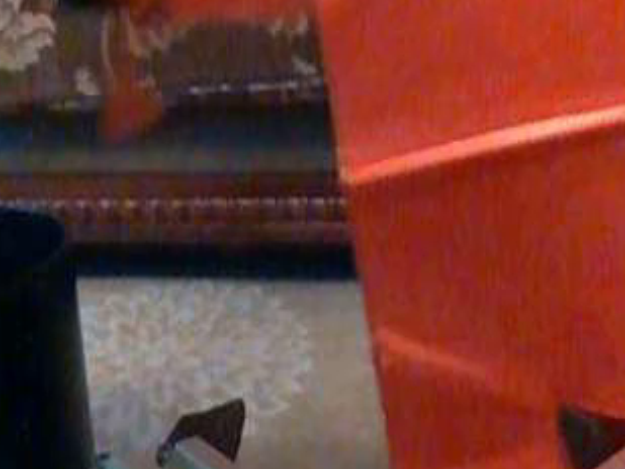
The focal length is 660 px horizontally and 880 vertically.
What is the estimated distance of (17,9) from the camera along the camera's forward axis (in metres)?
0.949

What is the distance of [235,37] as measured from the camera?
904 mm

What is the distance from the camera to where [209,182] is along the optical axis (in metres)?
1.054

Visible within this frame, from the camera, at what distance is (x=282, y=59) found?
2.945 feet

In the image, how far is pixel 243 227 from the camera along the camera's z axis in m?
1.056

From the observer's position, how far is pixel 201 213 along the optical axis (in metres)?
1.056
